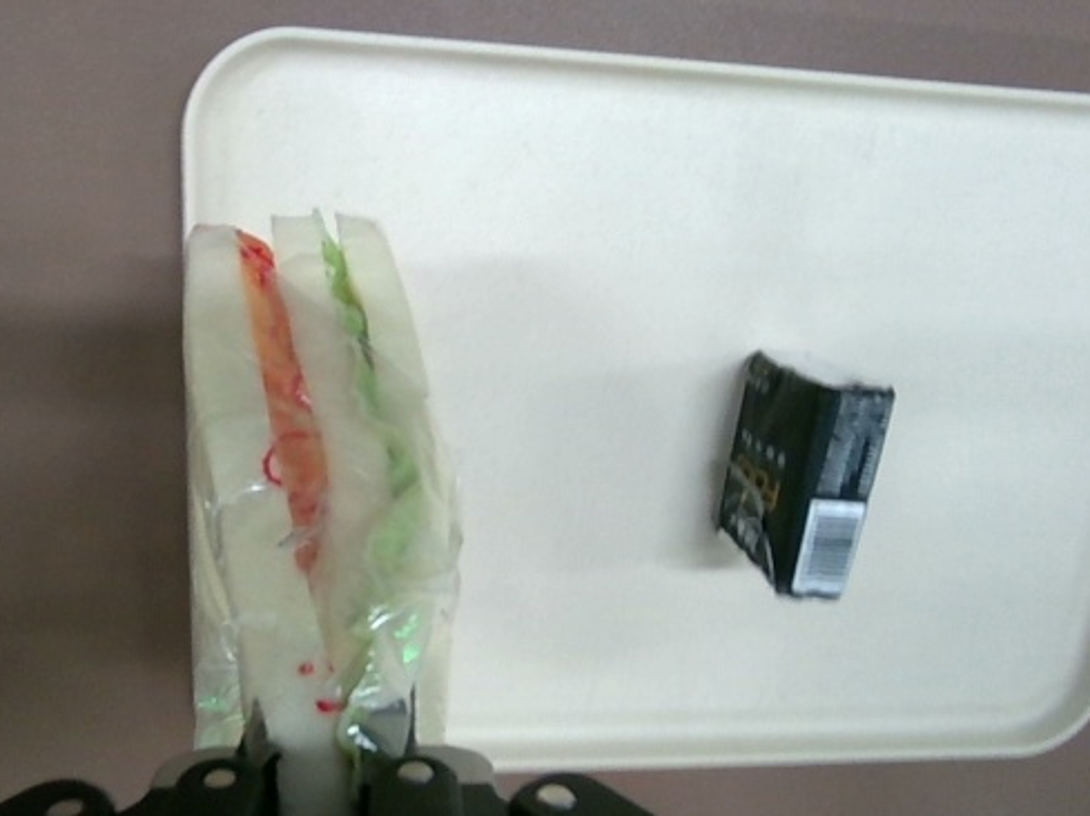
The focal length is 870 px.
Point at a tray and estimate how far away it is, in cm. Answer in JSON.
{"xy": [663, 210], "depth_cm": 30.0}
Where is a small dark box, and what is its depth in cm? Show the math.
Pixel: (805, 471)
Opposite edges: (770, 584), (820, 381)
Size in the image = √((820 - 770)² + (584 - 381)²) = 209 px
Physical size ≈ 7.3 cm
Distance from the camera = focal length × physical size / size in the image = 870 × 7.3 / 209 = 30.4 cm
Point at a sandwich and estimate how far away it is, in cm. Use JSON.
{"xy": [310, 478], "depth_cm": 14.6}
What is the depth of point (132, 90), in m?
0.27
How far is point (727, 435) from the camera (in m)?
0.33
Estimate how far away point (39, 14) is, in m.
0.26
